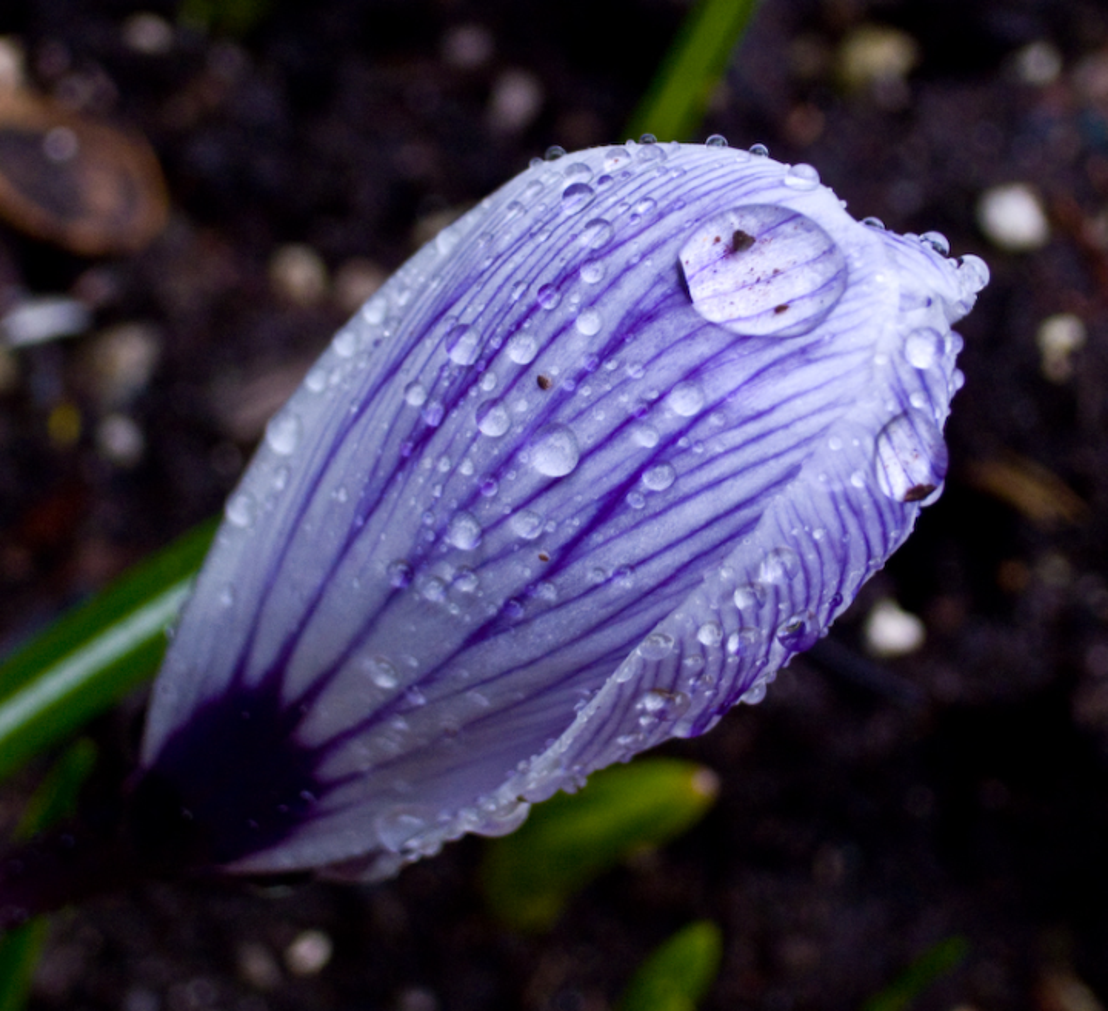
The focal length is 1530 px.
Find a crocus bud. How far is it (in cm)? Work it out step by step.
Position in the image: (551, 507)
Edge pixels: (139, 833), (939, 236)
Apparent size = √((939 − 139)² + (833 − 236)²) = 998 px
Physical size ≈ 4.0 cm
Depth = focal length × physical size / apparent size = 1530 × 4.0 / 998 = 6.1 cm
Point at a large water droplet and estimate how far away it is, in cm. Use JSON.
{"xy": [764, 271], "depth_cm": 5.9}
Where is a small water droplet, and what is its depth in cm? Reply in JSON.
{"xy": [910, 457], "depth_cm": 5.8}
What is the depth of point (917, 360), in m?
0.058
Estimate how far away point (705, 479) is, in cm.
5.9
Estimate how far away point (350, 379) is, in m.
0.067
